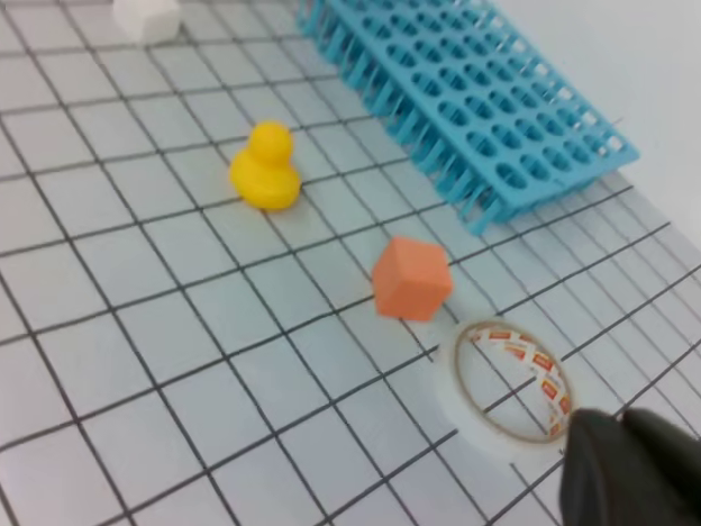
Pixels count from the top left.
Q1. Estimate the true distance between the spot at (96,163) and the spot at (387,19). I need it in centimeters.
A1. 34.9cm.

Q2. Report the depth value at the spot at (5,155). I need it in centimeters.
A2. 37.7cm.

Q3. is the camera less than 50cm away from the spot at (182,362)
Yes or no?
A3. Yes.

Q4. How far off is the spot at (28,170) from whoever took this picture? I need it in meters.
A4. 0.379m.

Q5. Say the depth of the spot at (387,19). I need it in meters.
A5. 0.592m.

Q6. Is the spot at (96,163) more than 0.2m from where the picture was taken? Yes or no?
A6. Yes.

